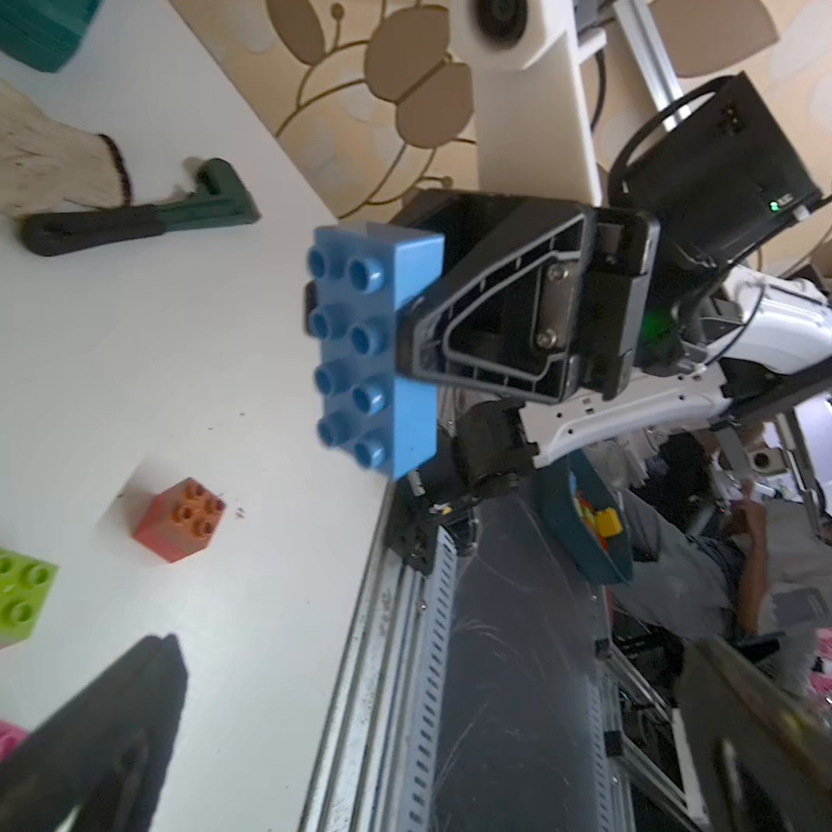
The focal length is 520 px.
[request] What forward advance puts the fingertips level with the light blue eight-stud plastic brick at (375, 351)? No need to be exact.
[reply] 7cm.
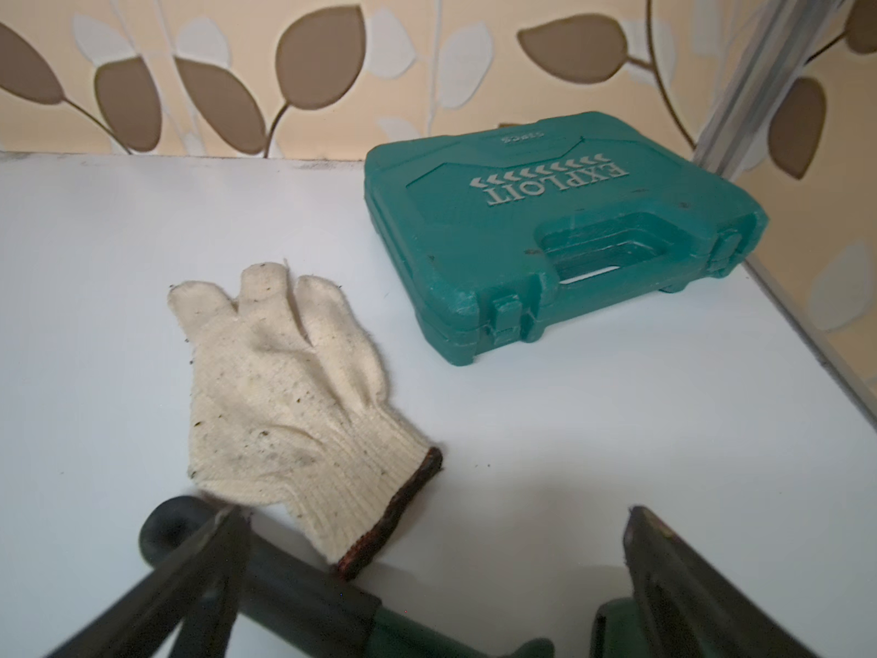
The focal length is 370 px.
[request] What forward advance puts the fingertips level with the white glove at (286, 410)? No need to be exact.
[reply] 9cm.
